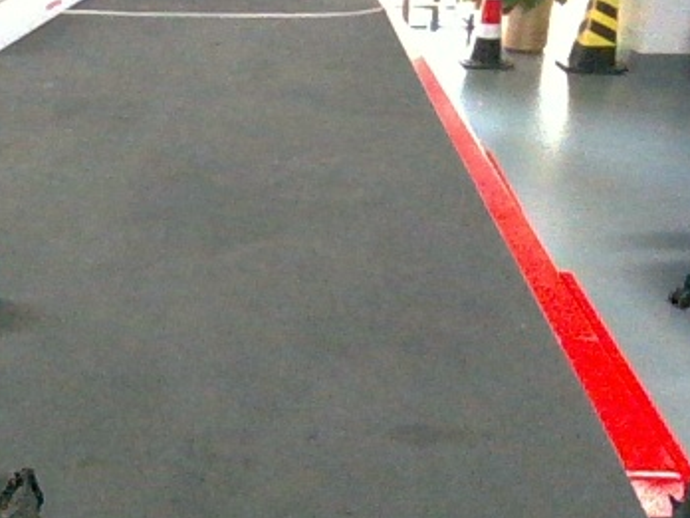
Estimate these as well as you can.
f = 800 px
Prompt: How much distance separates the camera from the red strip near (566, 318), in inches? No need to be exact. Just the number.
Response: 22

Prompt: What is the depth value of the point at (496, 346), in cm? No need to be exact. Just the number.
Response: 53

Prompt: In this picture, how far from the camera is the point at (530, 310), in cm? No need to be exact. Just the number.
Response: 57

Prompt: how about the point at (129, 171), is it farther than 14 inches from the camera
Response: Yes.

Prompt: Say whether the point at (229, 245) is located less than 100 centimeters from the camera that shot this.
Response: Yes.

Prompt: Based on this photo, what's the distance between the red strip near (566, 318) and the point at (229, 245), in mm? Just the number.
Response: 265

